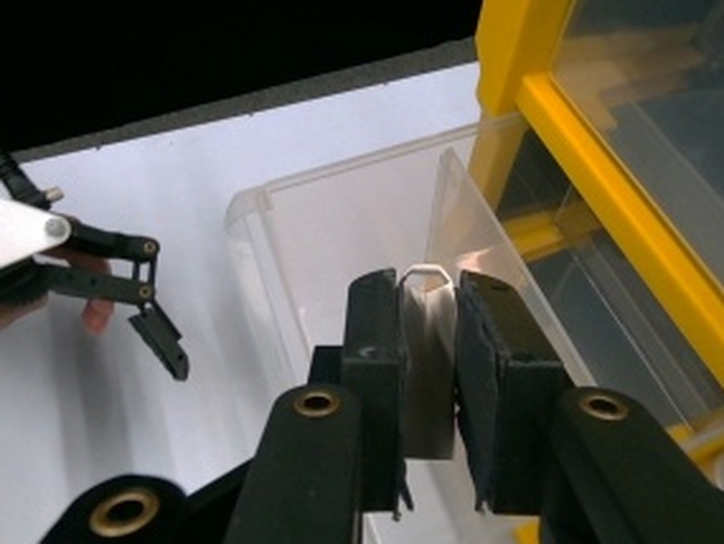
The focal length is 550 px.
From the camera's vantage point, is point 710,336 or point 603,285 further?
point 603,285

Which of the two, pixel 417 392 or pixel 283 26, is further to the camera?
pixel 283 26

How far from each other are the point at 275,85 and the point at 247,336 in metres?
0.90

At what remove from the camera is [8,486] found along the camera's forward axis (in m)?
0.31

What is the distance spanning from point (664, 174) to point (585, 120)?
0.03 meters

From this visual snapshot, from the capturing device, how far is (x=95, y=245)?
261mm

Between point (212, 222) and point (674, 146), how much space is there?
333 mm

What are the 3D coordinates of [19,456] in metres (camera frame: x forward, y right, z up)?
(0.321, -0.199, -0.107)

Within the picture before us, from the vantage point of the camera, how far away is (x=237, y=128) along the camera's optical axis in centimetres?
46.5

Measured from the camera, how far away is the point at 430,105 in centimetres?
49.0

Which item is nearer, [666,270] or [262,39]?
[666,270]

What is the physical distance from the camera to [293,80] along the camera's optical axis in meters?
1.16

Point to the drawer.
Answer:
(344, 240)

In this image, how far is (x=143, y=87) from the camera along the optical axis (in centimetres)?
102.6

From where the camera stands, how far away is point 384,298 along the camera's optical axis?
0.294 feet

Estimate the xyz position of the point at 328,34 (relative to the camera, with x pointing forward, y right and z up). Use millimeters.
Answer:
(1109, -66, 477)

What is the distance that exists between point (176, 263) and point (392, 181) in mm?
241

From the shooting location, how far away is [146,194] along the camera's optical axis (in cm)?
42.2
